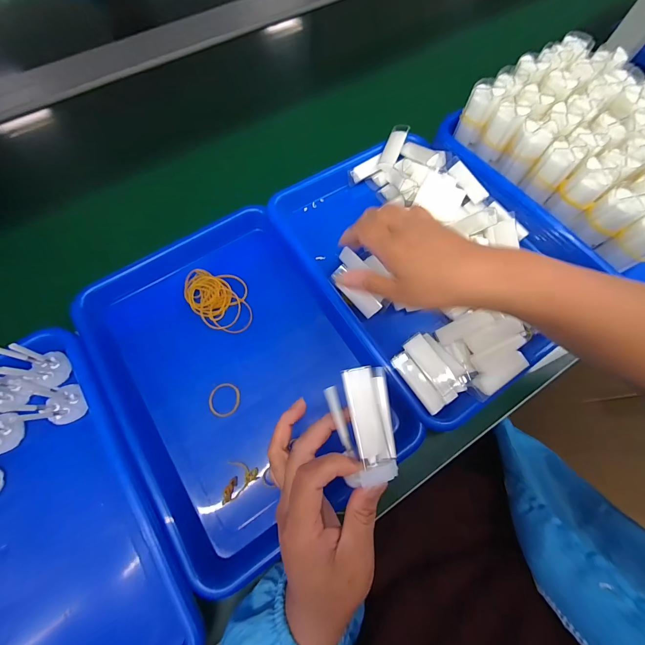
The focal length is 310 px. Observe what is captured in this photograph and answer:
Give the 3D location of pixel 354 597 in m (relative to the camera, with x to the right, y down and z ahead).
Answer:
(0.019, 0.166, 0.185)

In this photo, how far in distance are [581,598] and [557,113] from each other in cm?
42.7

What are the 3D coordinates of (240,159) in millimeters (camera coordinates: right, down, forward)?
(-379, -754, 1416)

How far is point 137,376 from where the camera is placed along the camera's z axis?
320 millimetres

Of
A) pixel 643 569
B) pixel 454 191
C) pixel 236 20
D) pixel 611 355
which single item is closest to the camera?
pixel 643 569

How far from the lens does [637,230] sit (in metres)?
0.295

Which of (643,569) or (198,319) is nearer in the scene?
(643,569)

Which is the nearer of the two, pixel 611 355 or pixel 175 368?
pixel 611 355

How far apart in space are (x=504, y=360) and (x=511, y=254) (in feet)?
0.446

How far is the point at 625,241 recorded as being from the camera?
1.003 ft

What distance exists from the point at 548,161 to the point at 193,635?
1.755ft

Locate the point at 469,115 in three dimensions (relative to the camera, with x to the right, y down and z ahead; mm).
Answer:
(172, -242, 357)

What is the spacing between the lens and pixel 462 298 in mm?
225

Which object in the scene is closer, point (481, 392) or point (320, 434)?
point (320, 434)

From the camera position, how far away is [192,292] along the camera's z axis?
35.8 centimetres

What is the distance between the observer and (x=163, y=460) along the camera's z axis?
0.962 ft

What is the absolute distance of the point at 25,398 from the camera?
1.004ft

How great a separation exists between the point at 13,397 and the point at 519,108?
604 millimetres

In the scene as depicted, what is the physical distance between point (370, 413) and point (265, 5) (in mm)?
1877

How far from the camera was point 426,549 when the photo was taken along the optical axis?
0.271m

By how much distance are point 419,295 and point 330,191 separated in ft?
0.815

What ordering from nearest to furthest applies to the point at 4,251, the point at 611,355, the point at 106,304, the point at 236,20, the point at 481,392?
the point at 611,355, the point at 481,392, the point at 106,304, the point at 4,251, the point at 236,20

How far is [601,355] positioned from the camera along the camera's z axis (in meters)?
0.232
